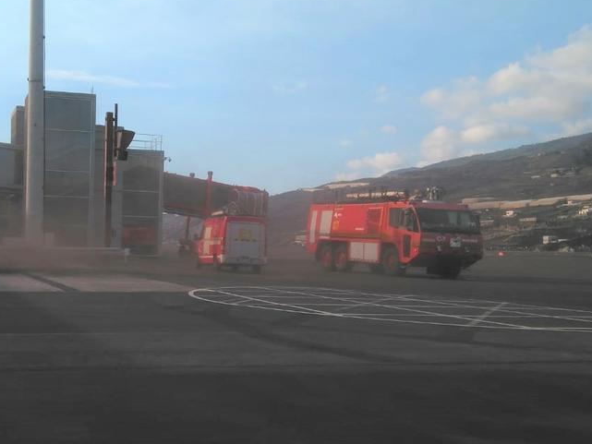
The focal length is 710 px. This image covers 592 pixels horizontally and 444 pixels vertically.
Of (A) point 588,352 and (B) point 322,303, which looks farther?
(B) point 322,303

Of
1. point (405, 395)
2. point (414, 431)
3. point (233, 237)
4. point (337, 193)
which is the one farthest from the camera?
point (337, 193)

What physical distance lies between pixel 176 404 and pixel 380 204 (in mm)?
22384

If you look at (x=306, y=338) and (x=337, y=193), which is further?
(x=337, y=193)

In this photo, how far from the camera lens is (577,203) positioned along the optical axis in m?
70.5

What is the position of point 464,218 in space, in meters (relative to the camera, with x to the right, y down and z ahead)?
(5.97, -0.14, 26.57)

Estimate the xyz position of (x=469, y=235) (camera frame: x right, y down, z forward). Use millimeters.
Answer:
(6088, 490, 26256)

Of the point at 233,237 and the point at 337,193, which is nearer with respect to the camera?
the point at 233,237

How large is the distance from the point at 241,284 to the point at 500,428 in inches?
559

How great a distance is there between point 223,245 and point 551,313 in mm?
15387

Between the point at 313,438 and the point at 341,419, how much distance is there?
0.57 meters

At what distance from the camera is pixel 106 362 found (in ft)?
24.1

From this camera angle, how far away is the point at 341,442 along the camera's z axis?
5.07 m

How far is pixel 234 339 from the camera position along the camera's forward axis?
30.6 feet

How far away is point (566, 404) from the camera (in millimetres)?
6582

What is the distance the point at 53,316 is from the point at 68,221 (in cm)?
3467

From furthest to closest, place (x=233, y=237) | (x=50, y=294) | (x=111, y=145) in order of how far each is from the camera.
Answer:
(x=233, y=237) → (x=111, y=145) → (x=50, y=294)

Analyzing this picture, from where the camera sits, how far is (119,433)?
494 centimetres

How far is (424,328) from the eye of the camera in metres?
11.2

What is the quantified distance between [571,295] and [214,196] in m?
36.3

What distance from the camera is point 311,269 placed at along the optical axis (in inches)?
1234

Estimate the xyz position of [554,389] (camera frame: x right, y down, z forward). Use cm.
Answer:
(245, 160, 719)

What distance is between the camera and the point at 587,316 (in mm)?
13878
